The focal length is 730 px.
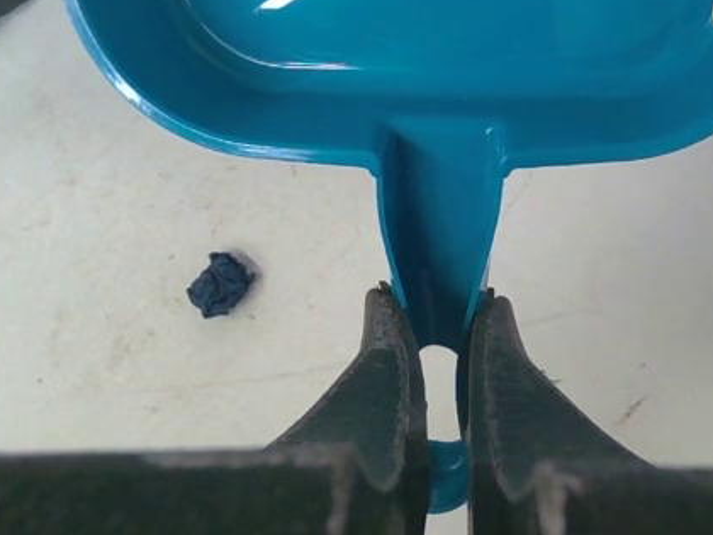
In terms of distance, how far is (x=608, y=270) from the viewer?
1.281 feet

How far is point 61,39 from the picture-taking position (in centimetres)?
49.8

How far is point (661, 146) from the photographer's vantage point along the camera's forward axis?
113 millimetres

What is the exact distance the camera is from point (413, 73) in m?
0.130

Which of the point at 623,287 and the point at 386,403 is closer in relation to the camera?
the point at 386,403

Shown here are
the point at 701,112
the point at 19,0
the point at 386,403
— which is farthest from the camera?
the point at 19,0

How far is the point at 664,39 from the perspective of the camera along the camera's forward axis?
0.398 feet

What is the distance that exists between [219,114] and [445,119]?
0.122 ft

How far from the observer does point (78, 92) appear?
1.579 ft

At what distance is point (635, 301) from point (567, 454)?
334mm

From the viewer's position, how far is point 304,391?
0.397m

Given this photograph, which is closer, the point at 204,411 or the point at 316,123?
the point at 316,123

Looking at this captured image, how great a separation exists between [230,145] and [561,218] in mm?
316

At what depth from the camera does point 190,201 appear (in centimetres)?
44.4

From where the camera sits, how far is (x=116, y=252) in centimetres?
44.1

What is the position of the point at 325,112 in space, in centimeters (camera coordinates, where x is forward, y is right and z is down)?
(12.7, -0.5, -2.7)

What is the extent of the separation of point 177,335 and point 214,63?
0.305 metres

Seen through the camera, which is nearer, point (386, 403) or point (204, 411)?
point (386, 403)

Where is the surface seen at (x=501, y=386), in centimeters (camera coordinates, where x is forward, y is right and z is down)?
(9.7, 1.9, 1.6)

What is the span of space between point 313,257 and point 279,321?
0.040 meters

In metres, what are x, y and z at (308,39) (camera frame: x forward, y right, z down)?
(0.130, -0.008, -0.040)

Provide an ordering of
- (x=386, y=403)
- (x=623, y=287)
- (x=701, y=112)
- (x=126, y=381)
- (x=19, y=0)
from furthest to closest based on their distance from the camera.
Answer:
1. (x=19, y=0)
2. (x=126, y=381)
3. (x=623, y=287)
4. (x=701, y=112)
5. (x=386, y=403)
